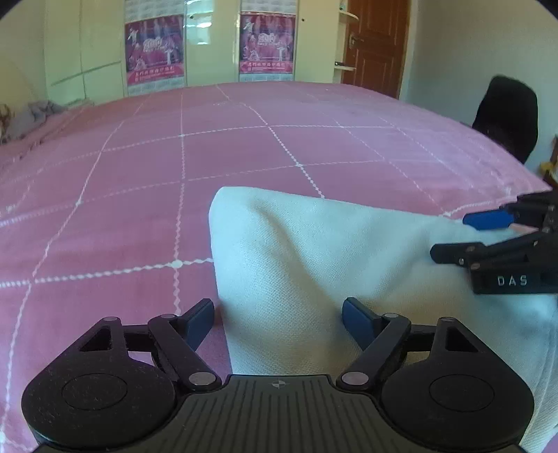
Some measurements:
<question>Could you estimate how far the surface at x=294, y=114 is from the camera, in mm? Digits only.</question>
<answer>578</answer>
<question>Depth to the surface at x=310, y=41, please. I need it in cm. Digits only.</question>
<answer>162.4</answer>
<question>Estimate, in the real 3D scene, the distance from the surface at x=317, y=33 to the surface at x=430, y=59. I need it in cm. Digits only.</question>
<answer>173.5</answer>
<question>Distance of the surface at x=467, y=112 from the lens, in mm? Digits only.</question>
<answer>2018</answer>
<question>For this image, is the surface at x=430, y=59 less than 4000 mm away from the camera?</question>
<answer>yes</answer>
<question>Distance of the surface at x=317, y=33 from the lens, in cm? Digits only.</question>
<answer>158.8</answer>
